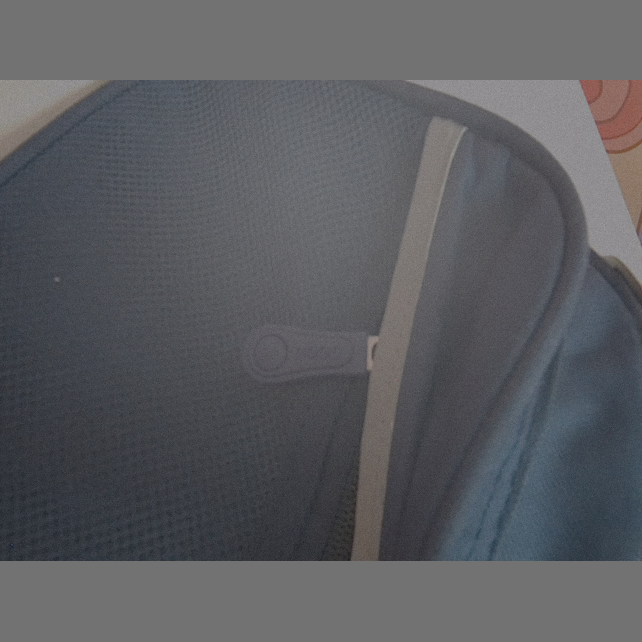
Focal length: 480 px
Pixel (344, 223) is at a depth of 5 in.
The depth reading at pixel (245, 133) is 6 in.
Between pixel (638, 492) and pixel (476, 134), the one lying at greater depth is pixel (476, 134).
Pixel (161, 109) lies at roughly 6 in from the camera.
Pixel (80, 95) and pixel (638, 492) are 7 in apart.
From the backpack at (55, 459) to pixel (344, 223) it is 4 in.
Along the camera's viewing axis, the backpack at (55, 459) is 5 in out.
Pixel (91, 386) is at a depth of 5 in.
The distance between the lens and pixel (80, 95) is 7 in.
